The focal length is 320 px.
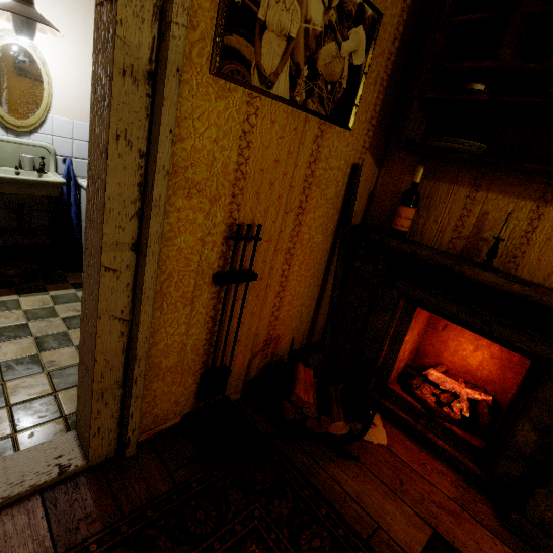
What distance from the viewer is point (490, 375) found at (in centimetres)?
239

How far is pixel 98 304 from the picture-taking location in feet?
4.16

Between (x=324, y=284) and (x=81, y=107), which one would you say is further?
(x=81, y=107)

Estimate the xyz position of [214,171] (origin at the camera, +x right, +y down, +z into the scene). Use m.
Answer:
(-0.27, -0.46, 1.39)

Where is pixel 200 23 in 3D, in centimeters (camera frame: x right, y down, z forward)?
(-27, -90, 110)

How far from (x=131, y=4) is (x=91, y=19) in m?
2.78

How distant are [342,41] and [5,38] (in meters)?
2.83

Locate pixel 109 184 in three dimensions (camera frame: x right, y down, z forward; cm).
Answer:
(-59, -32, 111)

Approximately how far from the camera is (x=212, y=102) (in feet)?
4.11

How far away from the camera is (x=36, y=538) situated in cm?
128

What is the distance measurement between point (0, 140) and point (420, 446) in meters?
4.14

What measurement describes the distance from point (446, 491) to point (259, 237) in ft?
5.85

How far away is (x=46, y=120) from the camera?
116 inches

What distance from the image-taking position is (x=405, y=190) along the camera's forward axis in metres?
2.04

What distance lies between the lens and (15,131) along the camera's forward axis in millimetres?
2843

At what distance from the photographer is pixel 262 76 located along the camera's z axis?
1351 millimetres

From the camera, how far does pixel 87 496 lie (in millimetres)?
1456

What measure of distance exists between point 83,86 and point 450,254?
356 centimetres

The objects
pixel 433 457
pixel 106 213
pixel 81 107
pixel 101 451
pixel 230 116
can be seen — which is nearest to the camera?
pixel 106 213

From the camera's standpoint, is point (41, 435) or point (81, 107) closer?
point (41, 435)

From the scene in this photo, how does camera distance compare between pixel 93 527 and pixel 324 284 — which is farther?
pixel 324 284

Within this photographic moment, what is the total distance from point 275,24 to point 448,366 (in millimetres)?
2552

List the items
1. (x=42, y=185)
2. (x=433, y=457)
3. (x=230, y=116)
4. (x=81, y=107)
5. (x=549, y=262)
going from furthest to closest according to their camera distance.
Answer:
1. (x=81, y=107)
2. (x=42, y=185)
3. (x=433, y=457)
4. (x=549, y=262)
5. (x=230, y=116)
